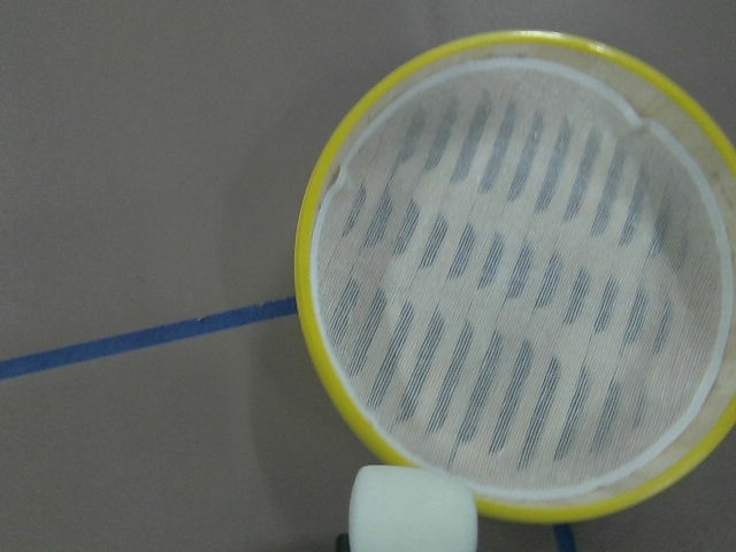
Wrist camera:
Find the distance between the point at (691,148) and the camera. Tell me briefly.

The camera is 26.7 cm from the point at (691,148).

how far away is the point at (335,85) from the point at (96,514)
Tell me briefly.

Around 27.2 cm, point to point.

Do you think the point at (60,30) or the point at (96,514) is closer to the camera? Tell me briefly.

The point at (96,514).

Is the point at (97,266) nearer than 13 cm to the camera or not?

no

